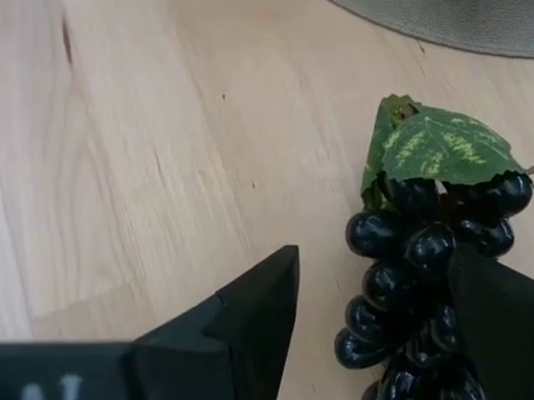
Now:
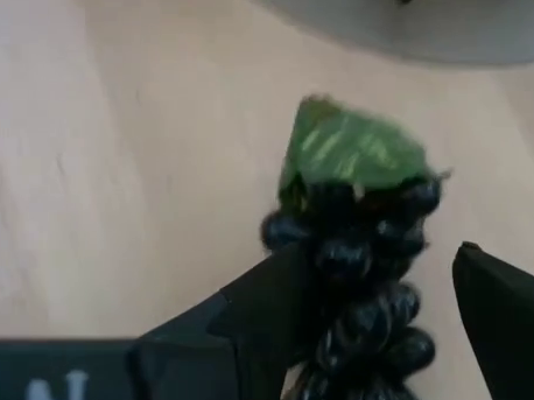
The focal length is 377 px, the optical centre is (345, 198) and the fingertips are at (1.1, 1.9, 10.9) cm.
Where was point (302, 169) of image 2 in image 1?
[386, 168]
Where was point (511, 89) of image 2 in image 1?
out of view
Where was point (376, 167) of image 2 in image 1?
[462, 164]
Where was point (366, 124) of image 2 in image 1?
[449, 121]
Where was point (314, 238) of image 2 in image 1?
[399, 237]
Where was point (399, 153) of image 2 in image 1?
[486, 149]
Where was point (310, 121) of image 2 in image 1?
[392, 121]
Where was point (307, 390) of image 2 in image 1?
[393, 386]
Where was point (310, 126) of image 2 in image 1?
[392, 125]
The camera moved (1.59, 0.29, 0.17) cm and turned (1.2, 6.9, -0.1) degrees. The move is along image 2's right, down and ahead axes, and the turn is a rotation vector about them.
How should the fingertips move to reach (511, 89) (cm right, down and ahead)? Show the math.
In image 1: out of view, so can't triangulate
Depth ≈ 21.5 cm
Right of the camera = (x - centre x) * depth / focal length = (511 - 345) * 21.5 / 377 = 9.5 cm
Down from the camera = (y - centre y) * depth / focal length = (89 - 198) * 21.5 / 377 = -6.2 cm
Offset = (right, down, depth) - fingertips = (9.5, -6.2, 21.5) - (1.1, 1.9, 10.9) = (8.4, -8.1, 10.6) cm
Between the fingers? no
